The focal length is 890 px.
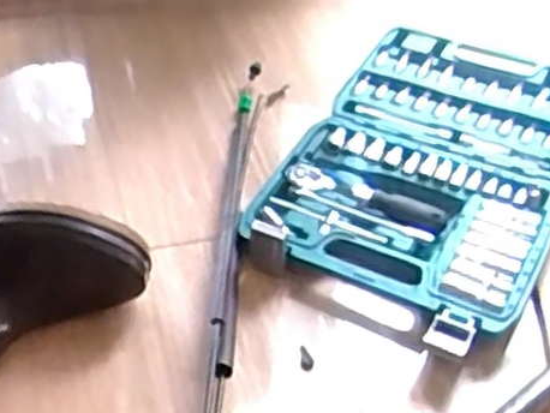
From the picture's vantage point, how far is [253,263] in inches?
30.99

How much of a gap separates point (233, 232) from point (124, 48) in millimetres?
348

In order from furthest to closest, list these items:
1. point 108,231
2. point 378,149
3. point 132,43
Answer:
point 132,43
point 378,149
point 108,231

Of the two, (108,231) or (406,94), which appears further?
(406,94)

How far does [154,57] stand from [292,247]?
372 millimetres

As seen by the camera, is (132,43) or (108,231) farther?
(132,43)

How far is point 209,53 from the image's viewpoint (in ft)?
3.438

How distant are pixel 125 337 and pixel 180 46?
1.452 feet

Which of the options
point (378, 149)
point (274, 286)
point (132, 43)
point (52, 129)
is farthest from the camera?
point (52, 129)

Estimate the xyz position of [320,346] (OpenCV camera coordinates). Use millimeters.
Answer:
(39, 120, 761)

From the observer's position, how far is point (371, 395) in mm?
709

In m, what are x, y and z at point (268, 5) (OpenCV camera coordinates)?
(-0.009, -0.256, 1.153)

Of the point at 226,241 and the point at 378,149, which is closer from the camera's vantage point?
the point at 226,241

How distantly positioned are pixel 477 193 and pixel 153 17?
502 millimetres

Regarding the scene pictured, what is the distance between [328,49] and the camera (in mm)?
1094

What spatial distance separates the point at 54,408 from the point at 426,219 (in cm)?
37.8

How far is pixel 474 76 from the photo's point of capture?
100.9cm

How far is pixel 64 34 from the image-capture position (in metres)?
1.007

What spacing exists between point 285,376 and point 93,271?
17.8 centimetres

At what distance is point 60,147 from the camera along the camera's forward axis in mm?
1359

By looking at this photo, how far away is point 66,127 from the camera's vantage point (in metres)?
1.339

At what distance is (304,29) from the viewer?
1105 mm

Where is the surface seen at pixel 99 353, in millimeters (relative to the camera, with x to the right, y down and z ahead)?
(-144, 120, 716)
